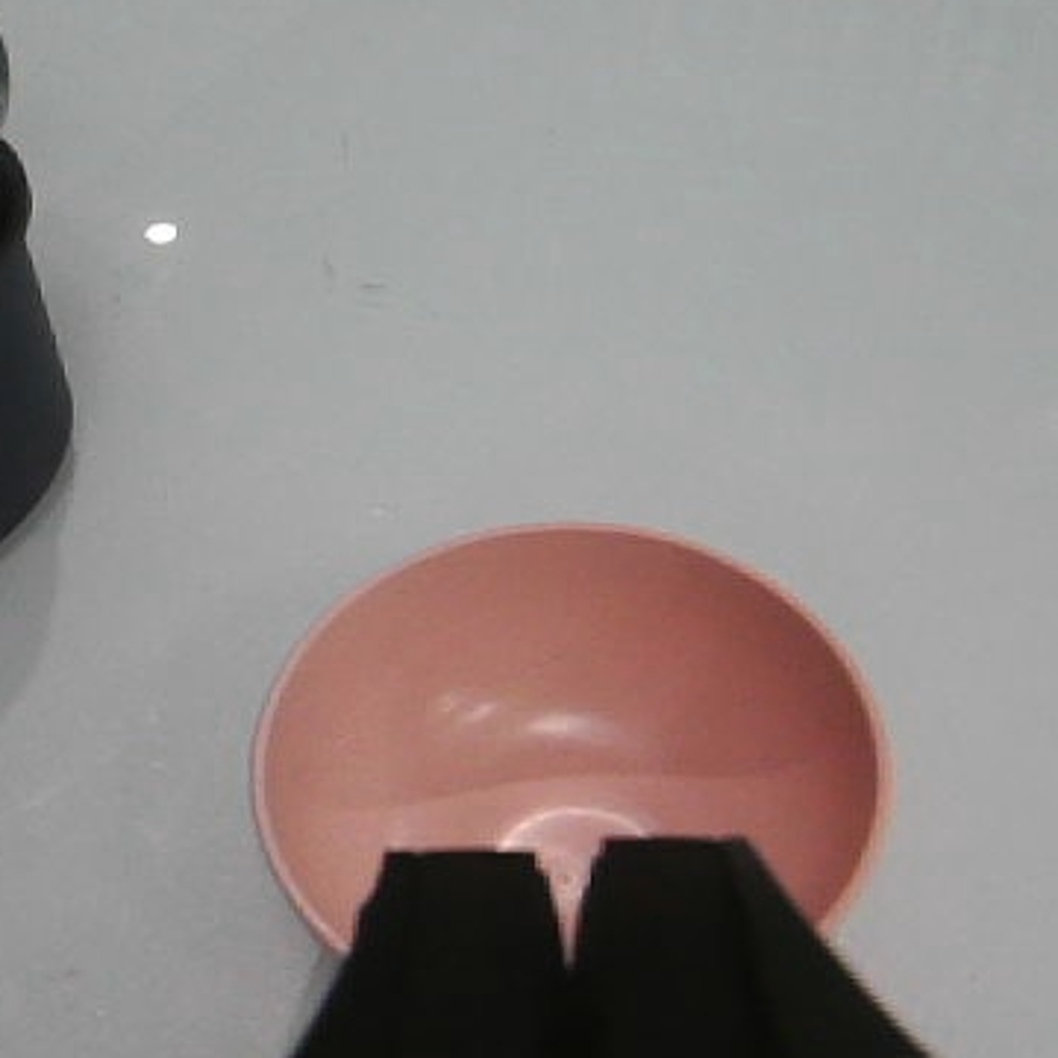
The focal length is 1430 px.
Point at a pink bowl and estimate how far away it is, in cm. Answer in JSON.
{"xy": [539, 689], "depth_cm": 39.3}
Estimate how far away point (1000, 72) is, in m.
0.65
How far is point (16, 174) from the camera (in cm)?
42.1
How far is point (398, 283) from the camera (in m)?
0.55
